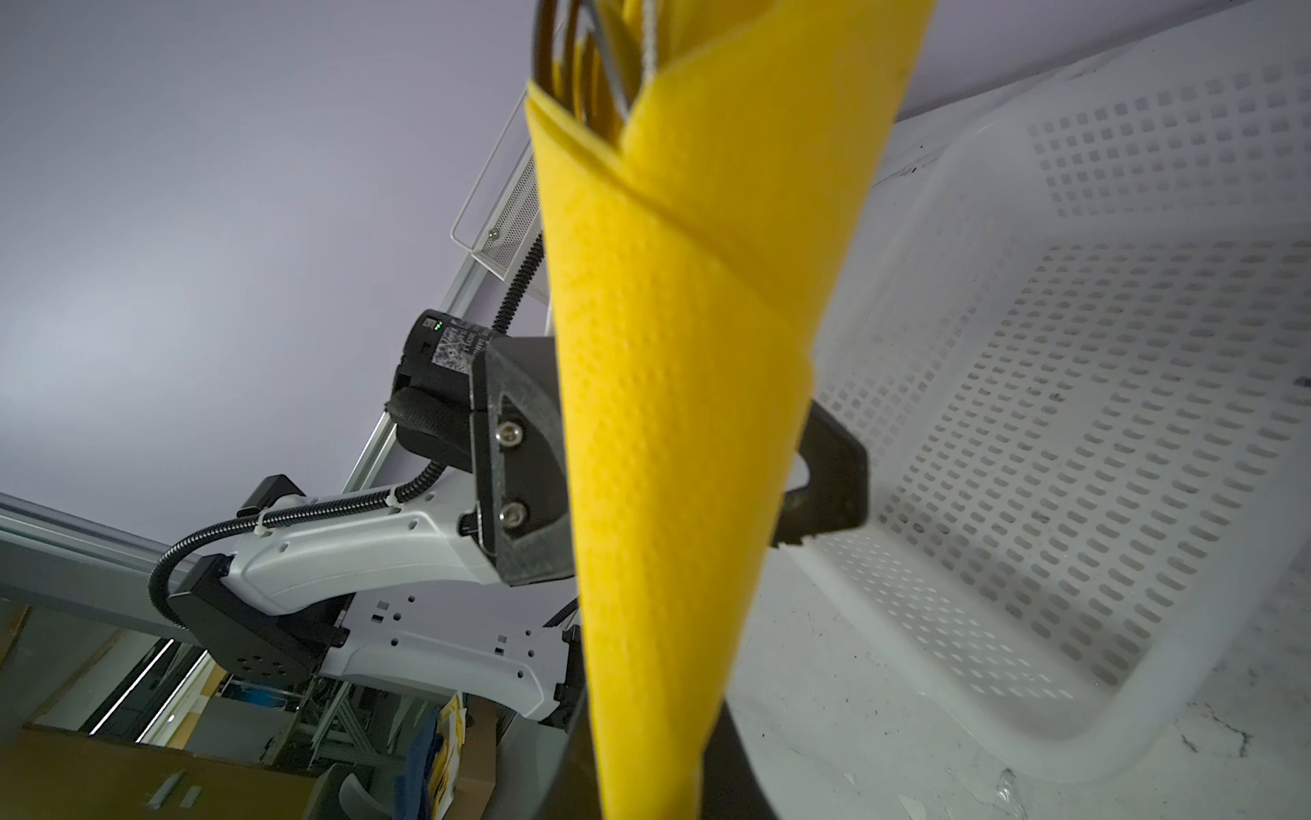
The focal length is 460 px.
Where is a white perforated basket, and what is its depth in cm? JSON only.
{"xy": [1067, 371], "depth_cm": 32.9}
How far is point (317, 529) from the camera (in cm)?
31.5
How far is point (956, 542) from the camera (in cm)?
34.1
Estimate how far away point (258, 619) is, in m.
0.322
